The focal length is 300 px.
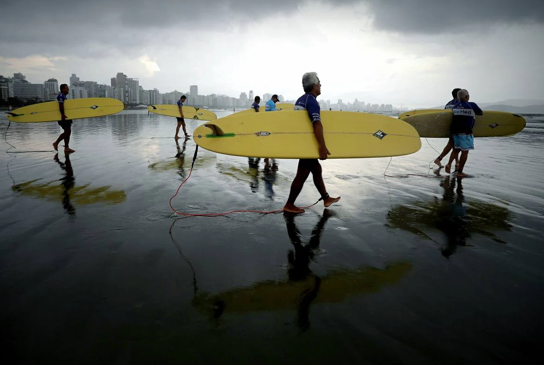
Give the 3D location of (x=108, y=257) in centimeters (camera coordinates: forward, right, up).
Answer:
(315, -176, -81)

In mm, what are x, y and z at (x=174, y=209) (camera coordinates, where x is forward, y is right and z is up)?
(4768, -1581, -431)

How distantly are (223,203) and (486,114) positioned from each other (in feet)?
29.4

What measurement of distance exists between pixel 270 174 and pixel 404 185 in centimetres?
316

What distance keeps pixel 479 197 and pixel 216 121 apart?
5.12m

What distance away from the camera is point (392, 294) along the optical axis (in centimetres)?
265

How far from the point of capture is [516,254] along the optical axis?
11.4 feet

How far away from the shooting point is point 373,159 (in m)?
10.6

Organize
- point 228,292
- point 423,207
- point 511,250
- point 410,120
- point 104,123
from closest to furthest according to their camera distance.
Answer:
point 228,292
point 511,250
point 423,207
point 410,120
point 104,123

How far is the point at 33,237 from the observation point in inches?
141

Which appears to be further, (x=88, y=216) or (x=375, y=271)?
(x=88, y=216)

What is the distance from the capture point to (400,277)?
9.59 ft

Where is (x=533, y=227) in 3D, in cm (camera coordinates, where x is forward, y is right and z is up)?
(432, 360, -62)

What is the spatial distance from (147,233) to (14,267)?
135 centimetres

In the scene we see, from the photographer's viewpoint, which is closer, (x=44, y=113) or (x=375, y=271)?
(x=375, y=271)

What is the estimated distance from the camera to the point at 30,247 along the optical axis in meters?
3.30

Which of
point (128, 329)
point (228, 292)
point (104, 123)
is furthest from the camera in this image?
point (104, 123)

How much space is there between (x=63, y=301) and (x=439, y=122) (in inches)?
374

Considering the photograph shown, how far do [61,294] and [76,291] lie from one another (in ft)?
0.38

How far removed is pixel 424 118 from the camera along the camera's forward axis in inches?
349

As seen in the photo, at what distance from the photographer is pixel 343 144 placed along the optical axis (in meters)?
5.32

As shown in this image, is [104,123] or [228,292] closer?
[228,292]

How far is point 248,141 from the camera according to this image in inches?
201
